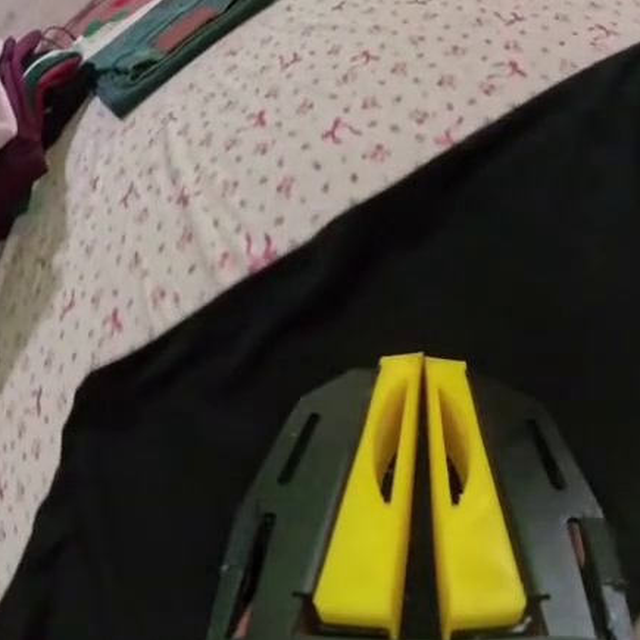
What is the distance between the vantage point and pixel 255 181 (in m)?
0.36

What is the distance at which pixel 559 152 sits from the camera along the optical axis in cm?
25.2

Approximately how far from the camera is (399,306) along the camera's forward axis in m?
0.25

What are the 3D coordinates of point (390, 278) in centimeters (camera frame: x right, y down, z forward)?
(4.3, -2.6, 25.8)

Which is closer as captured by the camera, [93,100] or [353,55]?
[353,55]

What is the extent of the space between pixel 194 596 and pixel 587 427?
0.26 m

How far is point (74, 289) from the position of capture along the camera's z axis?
42.5 cm

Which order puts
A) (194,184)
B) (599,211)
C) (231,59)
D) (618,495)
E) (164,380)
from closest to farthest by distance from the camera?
(618,495) → (599,211) → (164,380) → (194,184) → (231,59)

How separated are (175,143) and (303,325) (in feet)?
1.05

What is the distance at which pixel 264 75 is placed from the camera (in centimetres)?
44.7

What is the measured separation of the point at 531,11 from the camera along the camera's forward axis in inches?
13.61

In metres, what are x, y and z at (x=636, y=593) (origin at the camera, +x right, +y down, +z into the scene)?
(0.151, 0.137, 0.134)

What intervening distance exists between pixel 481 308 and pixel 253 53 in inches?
18.26

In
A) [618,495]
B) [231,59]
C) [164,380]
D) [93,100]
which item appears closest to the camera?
[618,495]

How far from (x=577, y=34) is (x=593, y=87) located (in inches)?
4.19

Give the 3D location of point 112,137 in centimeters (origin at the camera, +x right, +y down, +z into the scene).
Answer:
(-30.7, -25.9, 54.5)

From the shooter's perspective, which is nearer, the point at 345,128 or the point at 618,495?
the point at 618,495

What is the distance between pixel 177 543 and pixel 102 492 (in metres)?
0.09

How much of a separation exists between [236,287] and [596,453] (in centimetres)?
25.7

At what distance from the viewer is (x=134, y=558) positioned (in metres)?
0.26

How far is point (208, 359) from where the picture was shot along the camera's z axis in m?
0.29

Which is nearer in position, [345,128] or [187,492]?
[187,492]

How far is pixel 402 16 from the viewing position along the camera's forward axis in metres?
0.41
